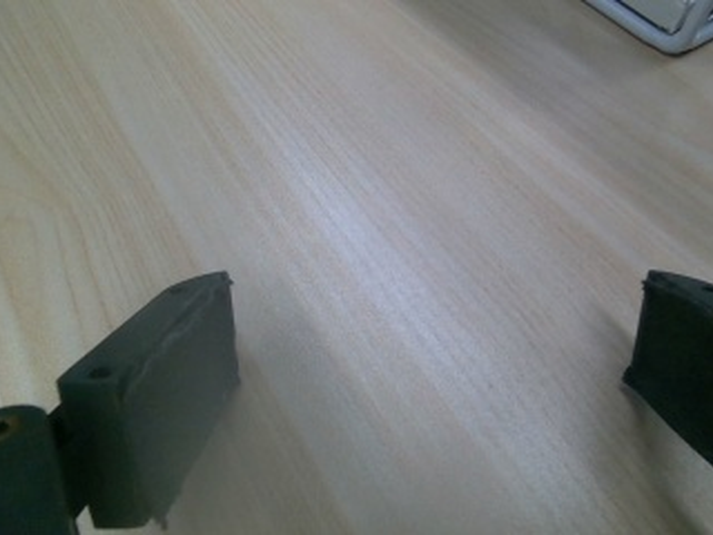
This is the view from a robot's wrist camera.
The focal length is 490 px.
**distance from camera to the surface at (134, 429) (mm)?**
Roughly 69 mm

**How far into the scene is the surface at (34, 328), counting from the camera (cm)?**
Roughly 14.8 cm

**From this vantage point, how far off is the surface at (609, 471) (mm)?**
Roughly 119 mm

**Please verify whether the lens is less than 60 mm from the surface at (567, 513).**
No

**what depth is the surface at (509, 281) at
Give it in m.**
Roughly 0.147 m

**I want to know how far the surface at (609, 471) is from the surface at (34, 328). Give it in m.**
Roughly 0.165 m

